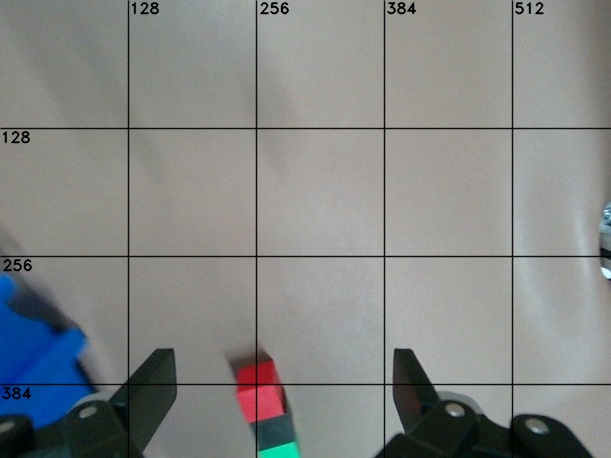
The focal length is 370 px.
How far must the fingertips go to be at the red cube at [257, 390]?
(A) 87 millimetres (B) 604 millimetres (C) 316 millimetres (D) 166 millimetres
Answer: D
